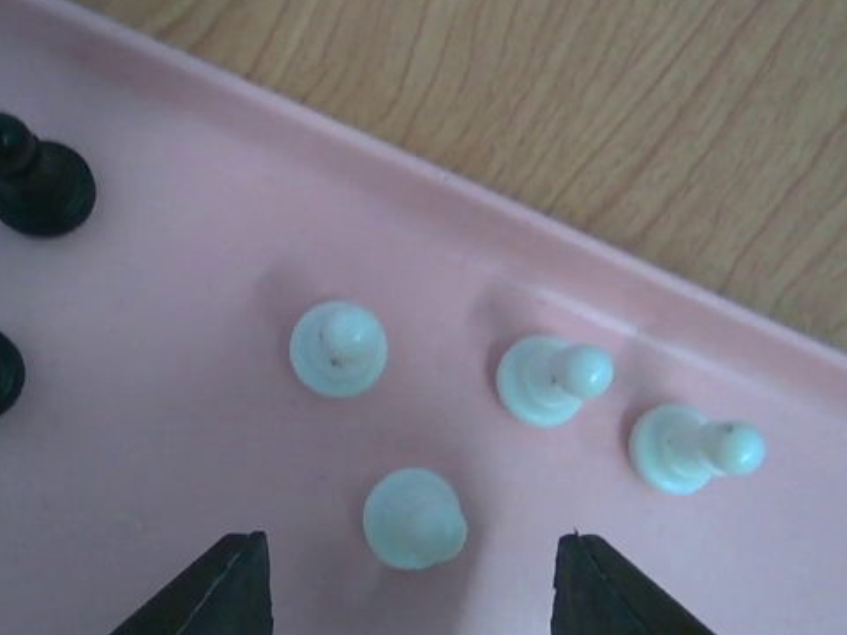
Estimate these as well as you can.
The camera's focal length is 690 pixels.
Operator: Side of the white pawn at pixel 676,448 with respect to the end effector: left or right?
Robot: For the white pawn at pixel 676,448, it's right.
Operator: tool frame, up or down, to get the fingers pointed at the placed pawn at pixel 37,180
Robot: You'd move up.
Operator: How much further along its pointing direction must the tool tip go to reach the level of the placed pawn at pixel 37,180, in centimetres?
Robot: I'd say 2.7 centimetres.
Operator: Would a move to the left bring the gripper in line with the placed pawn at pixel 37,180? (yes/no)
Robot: Yes.
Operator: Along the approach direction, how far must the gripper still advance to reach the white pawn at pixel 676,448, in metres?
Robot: The white pawn at pixel 676,448: 0.025 metres.
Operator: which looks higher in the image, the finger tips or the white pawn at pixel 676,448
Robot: The white pawn at pixel 676,448 is higher in the image.
